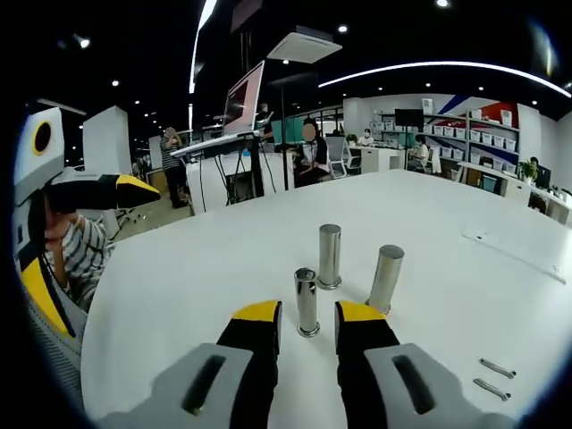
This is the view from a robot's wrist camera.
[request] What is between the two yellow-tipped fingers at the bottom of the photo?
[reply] A shiny metal cylinder with a wider base is between them.
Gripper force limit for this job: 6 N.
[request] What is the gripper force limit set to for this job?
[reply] The gripper force limit is set to 6 N.
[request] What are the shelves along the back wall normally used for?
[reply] Storing and organizing things
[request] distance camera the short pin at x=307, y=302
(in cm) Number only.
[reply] 11.9
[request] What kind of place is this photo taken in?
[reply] An open indoor office or lab
